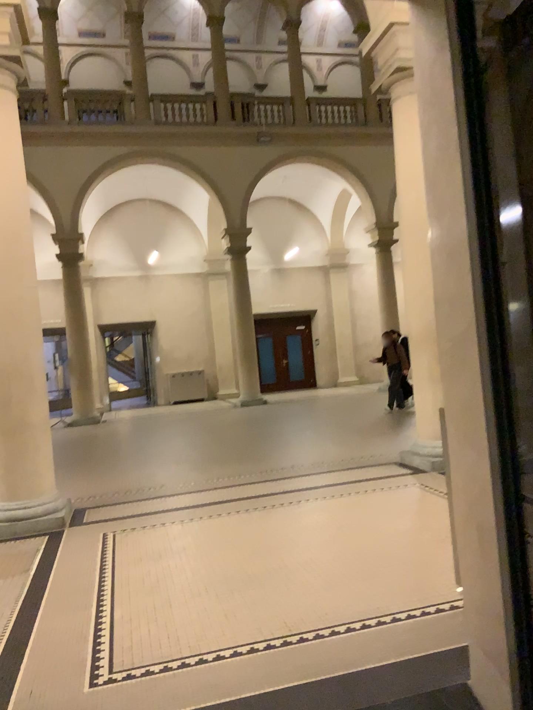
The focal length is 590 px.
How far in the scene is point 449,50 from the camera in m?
1.70

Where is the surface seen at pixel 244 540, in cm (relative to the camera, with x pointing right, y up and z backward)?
(-15, -137, -418)

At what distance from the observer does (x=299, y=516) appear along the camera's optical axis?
4715mm

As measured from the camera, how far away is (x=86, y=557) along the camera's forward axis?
4102 mm

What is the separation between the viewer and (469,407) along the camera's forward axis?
219 centimetres

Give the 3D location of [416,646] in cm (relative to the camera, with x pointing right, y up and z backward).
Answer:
(66, -131, -259)

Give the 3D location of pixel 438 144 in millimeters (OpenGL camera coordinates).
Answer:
(606, 711, -2068)

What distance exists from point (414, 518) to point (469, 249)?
3.21 meters

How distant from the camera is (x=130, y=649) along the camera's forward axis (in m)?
2.77

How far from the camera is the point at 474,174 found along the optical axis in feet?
4.85

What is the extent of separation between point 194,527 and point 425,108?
3.56 meters

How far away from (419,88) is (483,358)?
1.20 metres

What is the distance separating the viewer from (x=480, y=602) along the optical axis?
7.82ft

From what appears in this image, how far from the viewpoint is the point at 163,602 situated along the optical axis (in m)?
3.25

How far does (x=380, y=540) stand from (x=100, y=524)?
2349 mm

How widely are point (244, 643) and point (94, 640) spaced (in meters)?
0.76

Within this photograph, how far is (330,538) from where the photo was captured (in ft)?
13.4

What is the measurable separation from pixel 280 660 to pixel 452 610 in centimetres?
89
